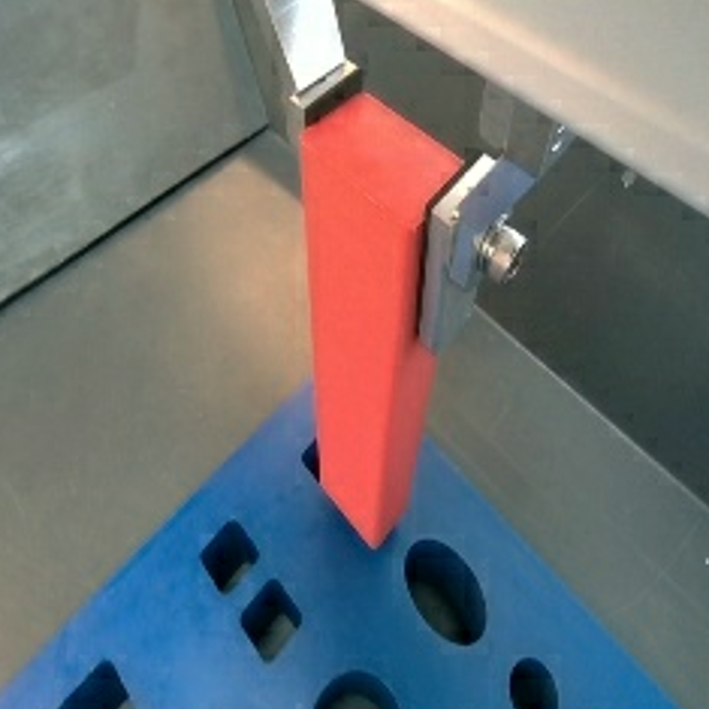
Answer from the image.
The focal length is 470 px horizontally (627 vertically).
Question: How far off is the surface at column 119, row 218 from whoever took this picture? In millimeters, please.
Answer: 411

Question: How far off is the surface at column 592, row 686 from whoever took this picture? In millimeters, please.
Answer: 213

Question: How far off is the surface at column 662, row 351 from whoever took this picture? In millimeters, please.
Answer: 301

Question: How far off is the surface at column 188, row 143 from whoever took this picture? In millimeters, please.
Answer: 443

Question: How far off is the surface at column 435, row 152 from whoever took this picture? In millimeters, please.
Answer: 119

